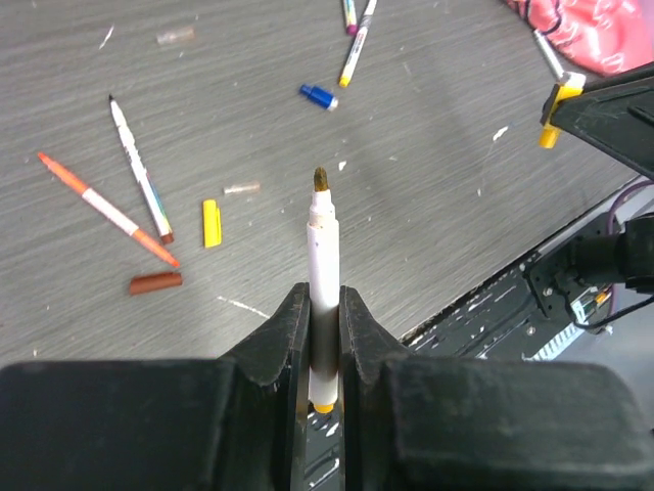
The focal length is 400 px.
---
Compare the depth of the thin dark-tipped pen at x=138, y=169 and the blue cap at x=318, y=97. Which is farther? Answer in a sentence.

The blue cap is the farther one.

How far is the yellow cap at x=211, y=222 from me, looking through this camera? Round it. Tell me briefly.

Roughly 35 cm.

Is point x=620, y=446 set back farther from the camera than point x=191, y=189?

no

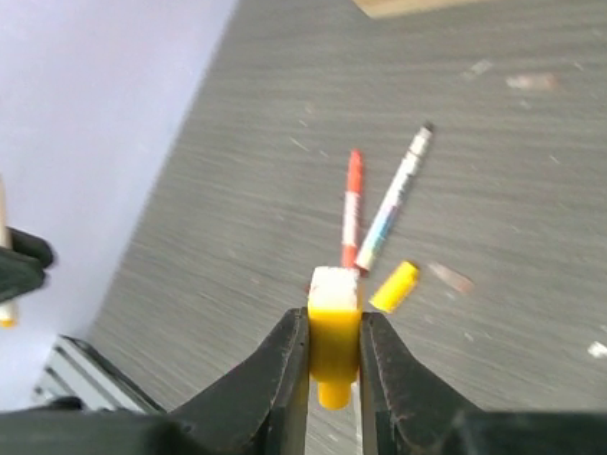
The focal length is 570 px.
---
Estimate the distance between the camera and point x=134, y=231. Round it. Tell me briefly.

Around 74 cm.

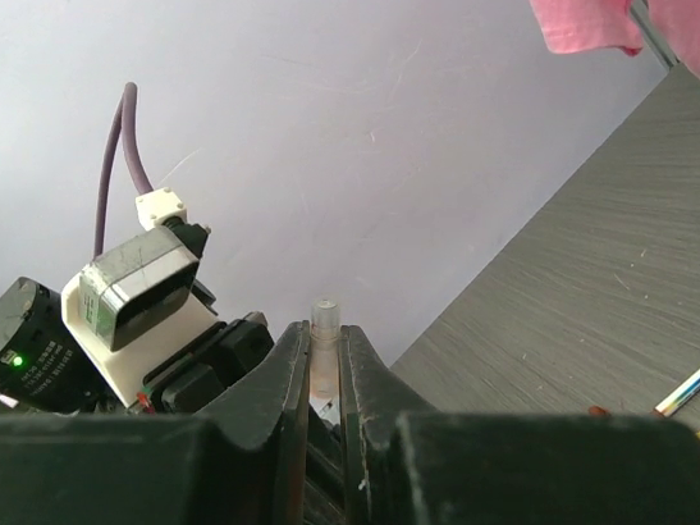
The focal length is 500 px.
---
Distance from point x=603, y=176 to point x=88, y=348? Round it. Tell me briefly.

70 cm or so.

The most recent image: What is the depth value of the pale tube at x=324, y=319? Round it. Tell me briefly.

Estimated at 14 cm.

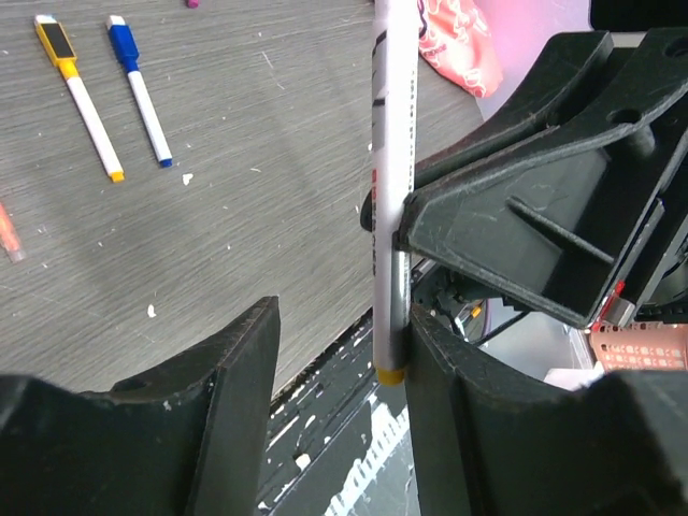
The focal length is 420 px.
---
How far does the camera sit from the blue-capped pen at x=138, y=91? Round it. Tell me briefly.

Estimated at 31 cm.

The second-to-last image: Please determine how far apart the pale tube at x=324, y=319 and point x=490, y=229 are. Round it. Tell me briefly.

~74 cm

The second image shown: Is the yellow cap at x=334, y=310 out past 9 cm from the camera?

yes

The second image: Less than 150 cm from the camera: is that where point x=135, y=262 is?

yes

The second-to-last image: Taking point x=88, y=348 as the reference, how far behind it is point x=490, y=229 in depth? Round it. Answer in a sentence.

Depth difference is 63 cm.

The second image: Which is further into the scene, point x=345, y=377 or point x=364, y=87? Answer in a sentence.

Point x=364, y=87 is further away.

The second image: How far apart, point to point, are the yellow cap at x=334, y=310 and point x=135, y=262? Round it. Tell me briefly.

Approximately 62 cm.

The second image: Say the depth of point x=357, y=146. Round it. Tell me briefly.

51 cm, roughly.

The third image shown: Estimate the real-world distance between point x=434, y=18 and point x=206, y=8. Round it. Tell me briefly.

~33 cm

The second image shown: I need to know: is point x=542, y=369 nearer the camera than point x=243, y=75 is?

yes

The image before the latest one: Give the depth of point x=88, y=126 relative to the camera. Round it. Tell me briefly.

Roughly 69 cm from the viewpoint.

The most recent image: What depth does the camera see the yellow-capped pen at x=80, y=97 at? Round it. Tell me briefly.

28 cm or so.

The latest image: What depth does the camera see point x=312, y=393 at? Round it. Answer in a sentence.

I'd say 38 cm.

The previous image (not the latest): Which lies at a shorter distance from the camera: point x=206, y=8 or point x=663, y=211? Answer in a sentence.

Point x=663, y=211 sits closer.

